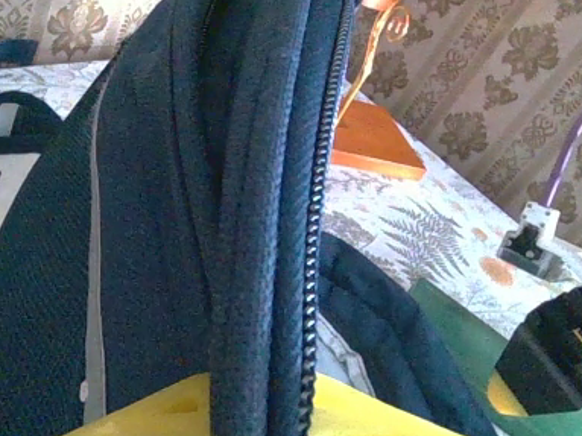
Question: Where in the image do you see the student bag, and how far from the camera (in centimeters)?
Answer: (134, 201), 11.8 cm

Question: Depth of the point at (283, 275) from the viewer?
Answer: 7.1 cm

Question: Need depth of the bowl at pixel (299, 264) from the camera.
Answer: not in this picture

